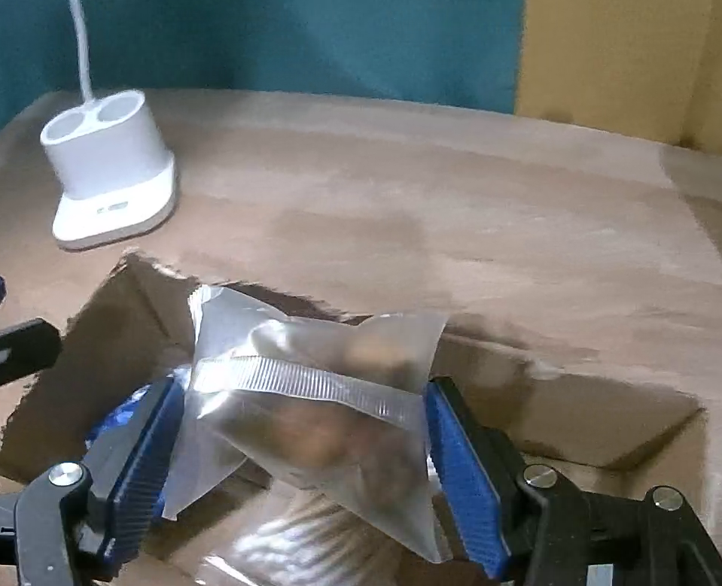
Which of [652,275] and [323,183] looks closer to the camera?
[652,275]

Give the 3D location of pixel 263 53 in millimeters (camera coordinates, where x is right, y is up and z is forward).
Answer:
(-88, 228, 392)

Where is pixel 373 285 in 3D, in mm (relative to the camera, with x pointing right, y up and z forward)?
(7, 4, 270)

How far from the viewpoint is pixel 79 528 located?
60 mm

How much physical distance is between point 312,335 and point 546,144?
316 millimetres

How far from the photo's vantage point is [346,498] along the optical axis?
0.384 ft

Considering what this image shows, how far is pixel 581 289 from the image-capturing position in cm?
25.7

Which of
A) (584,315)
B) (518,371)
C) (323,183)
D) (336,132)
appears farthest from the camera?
(336,132)

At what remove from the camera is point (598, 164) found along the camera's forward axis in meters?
0.331

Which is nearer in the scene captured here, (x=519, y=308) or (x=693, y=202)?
(x=519, y=308)

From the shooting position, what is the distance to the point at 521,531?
6.9 centimetres

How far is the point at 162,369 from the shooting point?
0.232m

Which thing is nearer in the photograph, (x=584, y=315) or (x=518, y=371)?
(x=518, y=371)

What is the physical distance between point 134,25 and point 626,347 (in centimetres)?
51.7

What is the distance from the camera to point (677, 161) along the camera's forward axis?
33.0cm

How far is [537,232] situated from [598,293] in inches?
2.38

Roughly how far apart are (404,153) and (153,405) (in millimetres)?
302

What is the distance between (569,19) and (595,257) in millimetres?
184

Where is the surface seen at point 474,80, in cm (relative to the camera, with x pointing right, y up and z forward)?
(10.4, 18.3, 36.6)

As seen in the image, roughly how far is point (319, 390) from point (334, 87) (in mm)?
375

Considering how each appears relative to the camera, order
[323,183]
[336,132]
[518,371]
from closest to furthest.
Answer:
1. [518,371]
2. [323,183]
3. [336,132]

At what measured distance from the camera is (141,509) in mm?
74

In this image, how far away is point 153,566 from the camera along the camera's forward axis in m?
0.153
